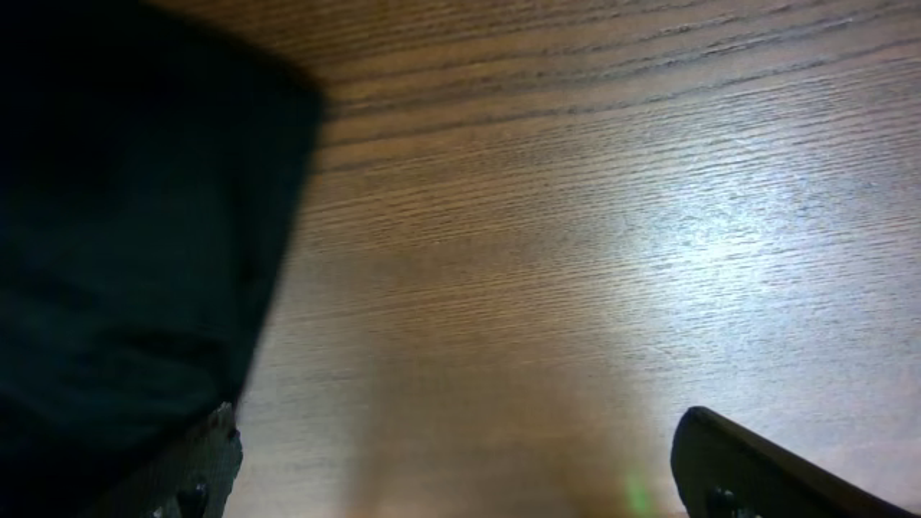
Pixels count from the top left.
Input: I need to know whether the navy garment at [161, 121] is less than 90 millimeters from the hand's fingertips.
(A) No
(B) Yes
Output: (A)
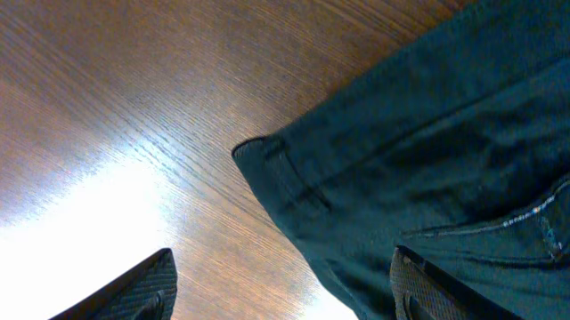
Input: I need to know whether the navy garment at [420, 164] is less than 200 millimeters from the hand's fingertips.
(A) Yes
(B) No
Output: (A)
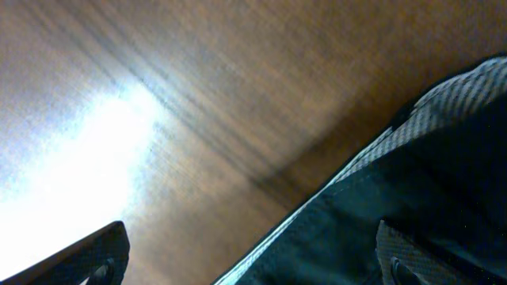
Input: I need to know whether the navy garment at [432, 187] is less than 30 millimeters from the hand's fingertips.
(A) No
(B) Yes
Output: (A)
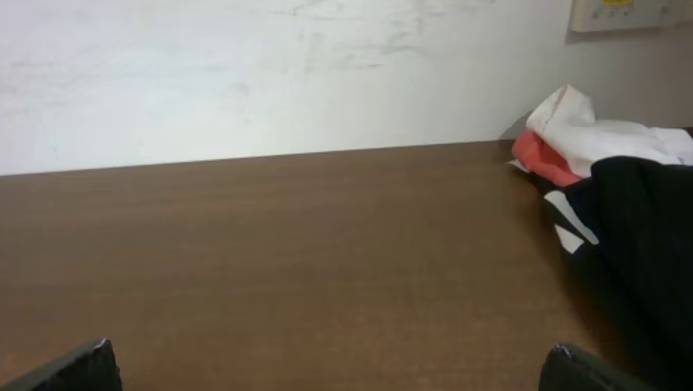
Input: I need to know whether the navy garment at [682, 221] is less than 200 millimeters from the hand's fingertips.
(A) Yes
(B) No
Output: (B)
